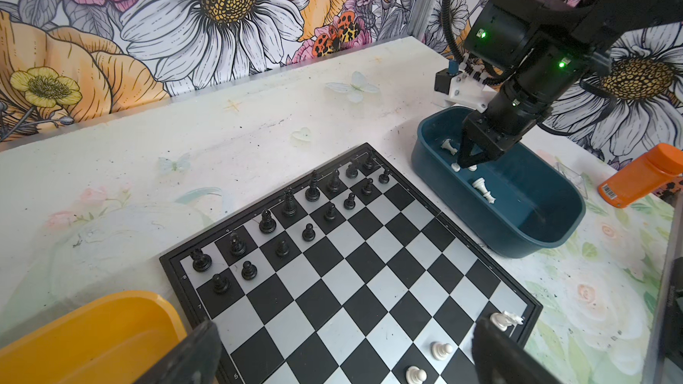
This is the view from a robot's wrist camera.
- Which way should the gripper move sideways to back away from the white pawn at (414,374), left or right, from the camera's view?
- Left.
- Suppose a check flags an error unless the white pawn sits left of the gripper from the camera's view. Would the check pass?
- No.
